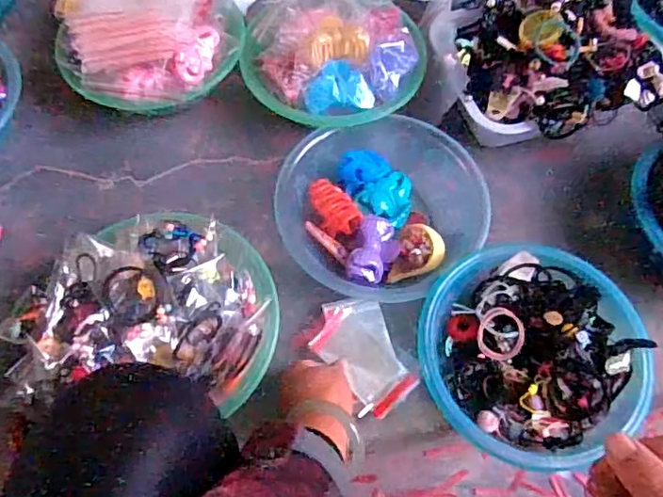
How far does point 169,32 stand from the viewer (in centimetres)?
65.1

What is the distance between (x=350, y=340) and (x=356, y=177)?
192 mm

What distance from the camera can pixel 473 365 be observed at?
1.949 feet

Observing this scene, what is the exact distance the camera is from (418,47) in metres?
0.733

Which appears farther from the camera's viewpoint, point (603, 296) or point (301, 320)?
point (301, 320)

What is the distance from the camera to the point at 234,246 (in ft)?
1.912

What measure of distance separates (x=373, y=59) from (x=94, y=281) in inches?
16.19

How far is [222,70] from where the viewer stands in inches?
27.83

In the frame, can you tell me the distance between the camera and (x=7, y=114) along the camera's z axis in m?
0.683

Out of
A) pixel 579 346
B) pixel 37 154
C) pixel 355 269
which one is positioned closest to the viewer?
pixel 579 346

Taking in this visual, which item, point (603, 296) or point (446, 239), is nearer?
point (603, 296)

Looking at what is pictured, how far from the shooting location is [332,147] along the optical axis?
68.2 centimetres

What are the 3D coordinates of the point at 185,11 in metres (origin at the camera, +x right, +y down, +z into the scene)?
(-0.178, -0.289, 0.675)

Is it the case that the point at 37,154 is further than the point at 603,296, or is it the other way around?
the point at 37,154

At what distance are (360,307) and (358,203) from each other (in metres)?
0.124

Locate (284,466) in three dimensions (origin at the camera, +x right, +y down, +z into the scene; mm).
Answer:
(-32, 147, 374)

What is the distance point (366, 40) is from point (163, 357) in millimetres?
438

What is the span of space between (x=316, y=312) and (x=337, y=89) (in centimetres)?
27.3

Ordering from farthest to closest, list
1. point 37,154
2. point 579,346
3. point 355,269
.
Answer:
1. point 37,154
2. point 355,269
3. point 579,346

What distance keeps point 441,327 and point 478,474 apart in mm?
275

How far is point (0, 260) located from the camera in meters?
0.650

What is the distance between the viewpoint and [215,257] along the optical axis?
0.563 metres

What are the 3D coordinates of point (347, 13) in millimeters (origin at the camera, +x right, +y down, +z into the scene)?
(22, -307, 721)
